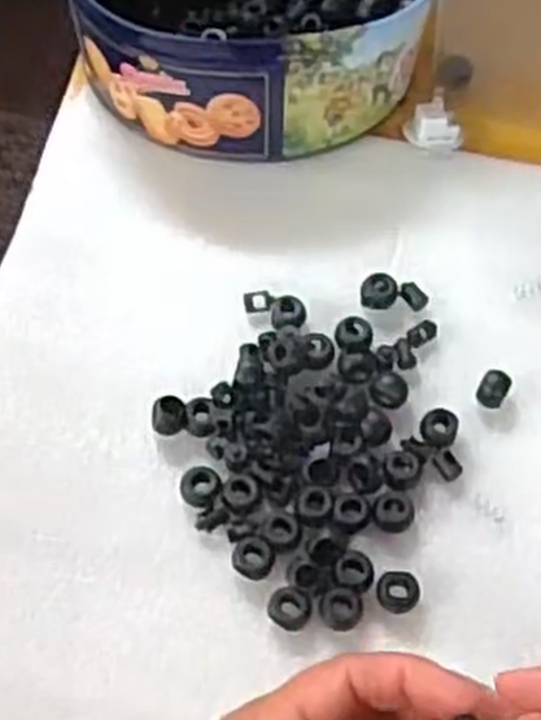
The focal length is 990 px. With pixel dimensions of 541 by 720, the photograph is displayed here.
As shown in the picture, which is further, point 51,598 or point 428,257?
point 428,257

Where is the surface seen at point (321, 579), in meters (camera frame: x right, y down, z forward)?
(0.021, 0.090, 0.406)

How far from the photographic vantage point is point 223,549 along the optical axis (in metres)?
0.421

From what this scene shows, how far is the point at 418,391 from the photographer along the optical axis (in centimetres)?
45.7

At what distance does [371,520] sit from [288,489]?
0.038 metres

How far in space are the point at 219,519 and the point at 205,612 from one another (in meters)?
0.039

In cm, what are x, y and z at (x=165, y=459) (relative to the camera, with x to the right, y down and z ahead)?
(-4.7, 4.4, 44.1)

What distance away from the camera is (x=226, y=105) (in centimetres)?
49.7

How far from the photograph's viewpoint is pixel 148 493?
0.434 meters

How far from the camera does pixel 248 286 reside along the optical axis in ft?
1.588

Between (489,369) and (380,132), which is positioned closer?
(489,369)

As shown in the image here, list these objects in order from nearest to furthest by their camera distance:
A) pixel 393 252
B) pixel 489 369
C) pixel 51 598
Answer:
pixel 51 598 < pixel 489 369 < pixel 393 252

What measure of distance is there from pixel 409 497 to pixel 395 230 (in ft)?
0.483

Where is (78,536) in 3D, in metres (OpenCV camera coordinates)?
(-0.081, 0.075, 0.422)

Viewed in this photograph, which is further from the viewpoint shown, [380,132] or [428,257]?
[380,132]

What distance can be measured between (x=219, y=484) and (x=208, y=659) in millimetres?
73

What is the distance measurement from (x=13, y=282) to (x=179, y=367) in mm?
89

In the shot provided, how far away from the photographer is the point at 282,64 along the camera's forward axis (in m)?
0.480

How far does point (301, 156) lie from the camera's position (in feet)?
1.725

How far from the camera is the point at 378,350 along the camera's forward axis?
46.1 cm

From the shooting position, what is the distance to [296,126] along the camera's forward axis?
20.08 inches

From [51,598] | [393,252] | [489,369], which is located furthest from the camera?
[393,252]

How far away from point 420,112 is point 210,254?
143 mm
